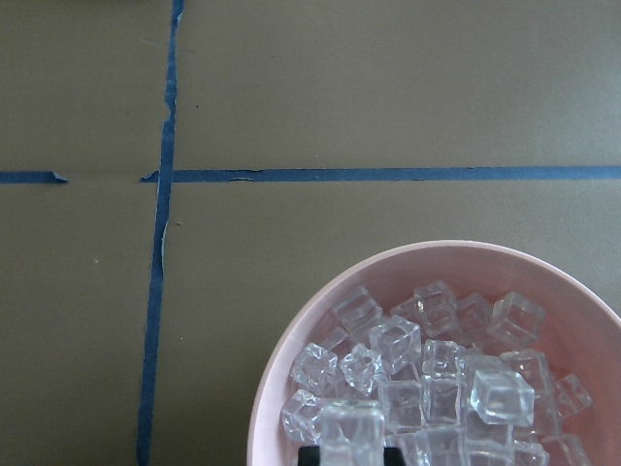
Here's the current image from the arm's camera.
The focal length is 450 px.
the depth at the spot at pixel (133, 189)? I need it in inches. 13.3 in.
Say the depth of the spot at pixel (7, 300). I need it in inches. 12.6 in.
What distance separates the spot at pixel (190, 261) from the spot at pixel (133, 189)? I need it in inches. 2.8 in.
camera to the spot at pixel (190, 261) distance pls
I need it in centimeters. 32.6 cm.
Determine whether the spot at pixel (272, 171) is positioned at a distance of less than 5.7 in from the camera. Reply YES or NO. NO.
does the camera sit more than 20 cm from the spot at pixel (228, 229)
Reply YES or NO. YES.
